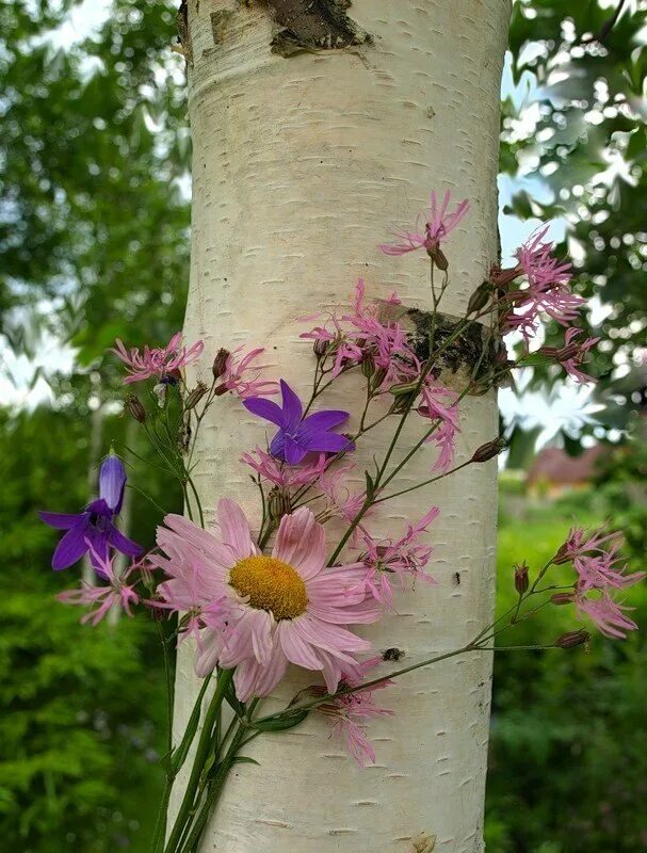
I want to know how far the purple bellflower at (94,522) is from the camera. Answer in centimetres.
about 37.4 cm
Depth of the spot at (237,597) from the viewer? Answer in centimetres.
about 32.4 cm
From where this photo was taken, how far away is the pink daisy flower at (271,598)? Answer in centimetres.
about 32.5 cm
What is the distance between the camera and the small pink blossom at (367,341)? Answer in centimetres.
about 34.5 cm
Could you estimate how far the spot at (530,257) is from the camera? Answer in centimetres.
about 34.6 cm
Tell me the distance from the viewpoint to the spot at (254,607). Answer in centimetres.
about 32.3 cm
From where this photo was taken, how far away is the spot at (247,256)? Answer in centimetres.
about 36.7 cm
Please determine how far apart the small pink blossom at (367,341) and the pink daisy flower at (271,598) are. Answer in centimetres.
about 8.0 cm
